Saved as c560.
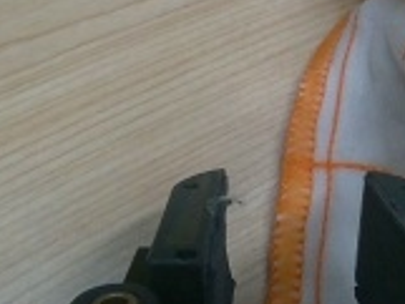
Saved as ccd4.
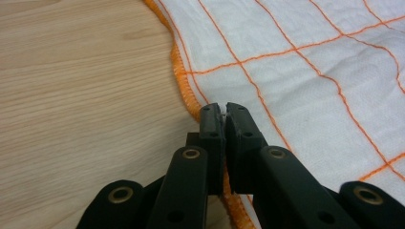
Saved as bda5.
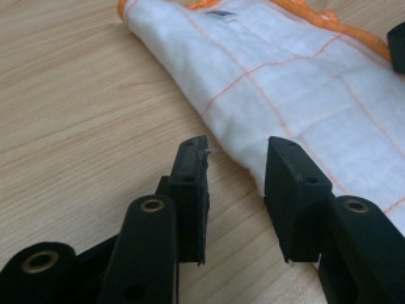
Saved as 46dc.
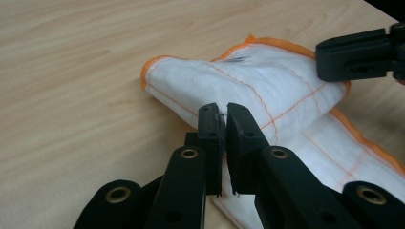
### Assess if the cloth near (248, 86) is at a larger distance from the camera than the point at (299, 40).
No.

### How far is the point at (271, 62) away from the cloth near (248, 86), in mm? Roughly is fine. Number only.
49

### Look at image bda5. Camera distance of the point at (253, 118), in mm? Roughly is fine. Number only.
142

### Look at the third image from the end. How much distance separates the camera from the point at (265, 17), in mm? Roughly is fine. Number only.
169

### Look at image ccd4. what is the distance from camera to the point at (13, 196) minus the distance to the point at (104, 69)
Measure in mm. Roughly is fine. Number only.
-37

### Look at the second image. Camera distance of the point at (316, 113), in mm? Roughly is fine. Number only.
129

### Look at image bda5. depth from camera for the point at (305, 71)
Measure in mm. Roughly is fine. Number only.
171

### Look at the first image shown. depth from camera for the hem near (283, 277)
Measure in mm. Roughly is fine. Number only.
109

